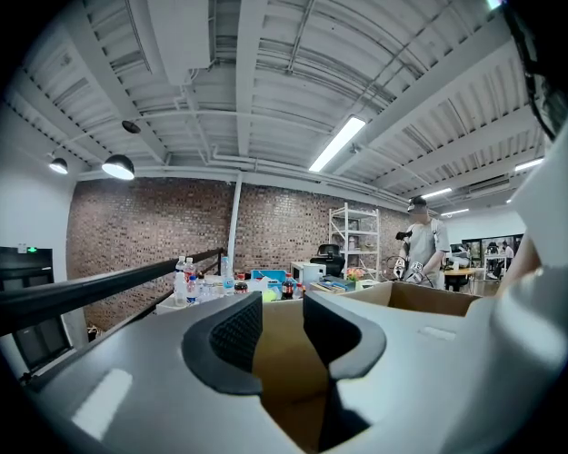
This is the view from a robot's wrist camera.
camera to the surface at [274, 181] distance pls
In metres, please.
2.938
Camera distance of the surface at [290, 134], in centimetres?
208.6
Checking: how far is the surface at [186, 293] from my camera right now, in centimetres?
50.4
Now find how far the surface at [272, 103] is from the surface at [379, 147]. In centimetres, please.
209.7
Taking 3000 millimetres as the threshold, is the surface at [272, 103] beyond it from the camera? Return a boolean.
false
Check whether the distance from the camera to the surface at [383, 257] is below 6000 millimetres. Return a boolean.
true
